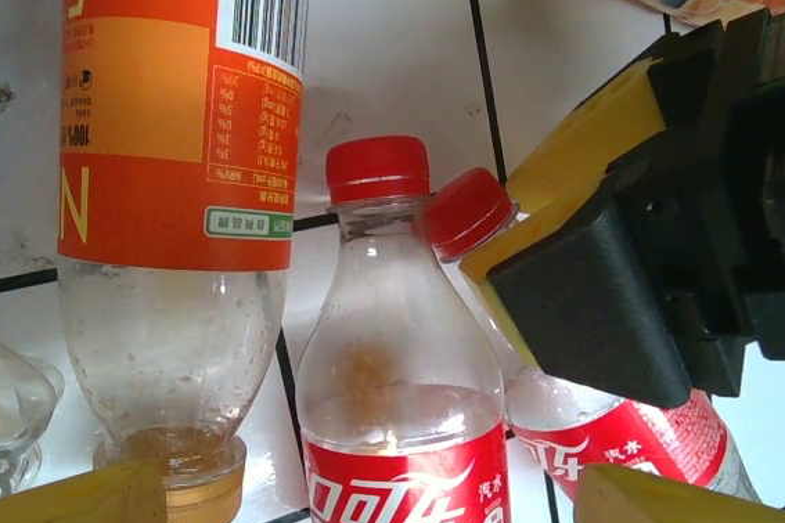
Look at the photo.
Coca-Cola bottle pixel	(625,446)
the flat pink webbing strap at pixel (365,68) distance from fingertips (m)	no flat pink webbing strap in this image
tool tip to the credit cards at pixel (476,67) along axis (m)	no credit cards visible
